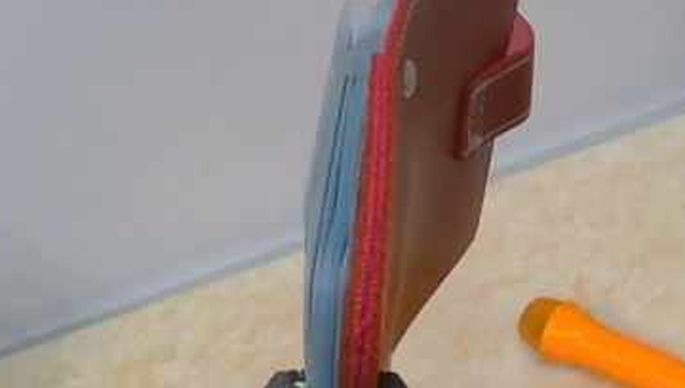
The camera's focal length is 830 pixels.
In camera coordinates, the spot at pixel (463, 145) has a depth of 0.18 meters.
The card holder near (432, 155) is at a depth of 0.17 meters.
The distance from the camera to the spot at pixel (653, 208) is 0.71 meters.
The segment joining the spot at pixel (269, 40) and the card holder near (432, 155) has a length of 0.60 meters.
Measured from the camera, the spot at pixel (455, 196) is 0.19 meters away.
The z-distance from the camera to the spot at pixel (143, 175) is 0.84 meters.
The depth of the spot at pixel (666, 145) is 0.76 meters.
